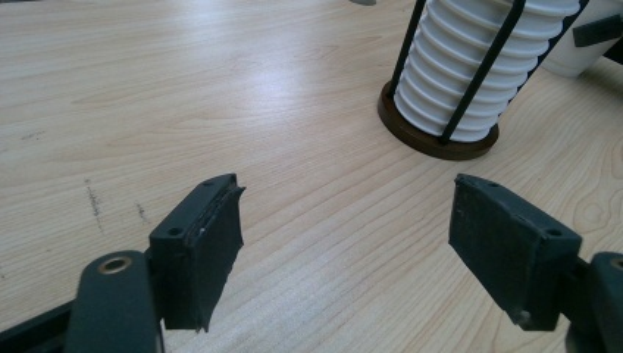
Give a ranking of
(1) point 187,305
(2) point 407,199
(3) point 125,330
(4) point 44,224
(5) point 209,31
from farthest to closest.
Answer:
(5) point 209,31 > (2) point 407,199 > (4) point 44,224 > (1) point 187,305 > (3) point 125,330

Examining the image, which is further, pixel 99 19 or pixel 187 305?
pixel 99 19

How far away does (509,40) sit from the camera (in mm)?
193

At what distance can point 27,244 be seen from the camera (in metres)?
0.161

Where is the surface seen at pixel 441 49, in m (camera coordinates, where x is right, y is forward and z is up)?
(0.088, 0.215, 0.086)

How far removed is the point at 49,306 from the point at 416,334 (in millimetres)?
175

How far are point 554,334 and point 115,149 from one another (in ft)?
0.934

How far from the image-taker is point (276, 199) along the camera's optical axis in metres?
0.204

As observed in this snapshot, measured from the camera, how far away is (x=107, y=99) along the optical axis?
241 millimetres

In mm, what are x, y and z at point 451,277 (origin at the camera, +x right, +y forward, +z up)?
(82, 186, -59)

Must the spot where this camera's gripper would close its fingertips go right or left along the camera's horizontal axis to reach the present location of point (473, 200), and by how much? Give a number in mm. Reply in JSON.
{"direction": "right", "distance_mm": 36}

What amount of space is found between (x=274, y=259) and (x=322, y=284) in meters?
0.030

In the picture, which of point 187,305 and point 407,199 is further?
point 407,199

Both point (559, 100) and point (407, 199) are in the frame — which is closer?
point (407, 199)

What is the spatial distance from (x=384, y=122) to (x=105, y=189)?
21.0cm

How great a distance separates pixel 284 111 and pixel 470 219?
0.197 m

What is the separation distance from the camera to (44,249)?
0.160 m

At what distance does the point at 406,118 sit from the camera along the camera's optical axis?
26.0cm

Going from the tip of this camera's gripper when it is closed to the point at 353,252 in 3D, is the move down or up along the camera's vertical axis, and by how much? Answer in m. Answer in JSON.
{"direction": "down", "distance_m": 0.037}

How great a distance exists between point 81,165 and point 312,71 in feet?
0.683

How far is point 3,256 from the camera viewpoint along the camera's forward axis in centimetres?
15.5

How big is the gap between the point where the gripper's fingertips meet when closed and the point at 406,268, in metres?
0.096

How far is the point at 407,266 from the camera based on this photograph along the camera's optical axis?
0.611 feet

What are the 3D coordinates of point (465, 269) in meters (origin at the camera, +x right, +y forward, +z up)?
(0.092, 0.191, -0.056)

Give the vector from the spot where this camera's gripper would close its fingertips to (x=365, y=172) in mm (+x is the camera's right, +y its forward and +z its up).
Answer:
(29, 118, 10)

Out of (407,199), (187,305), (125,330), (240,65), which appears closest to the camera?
(125,330)

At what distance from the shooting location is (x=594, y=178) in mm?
270
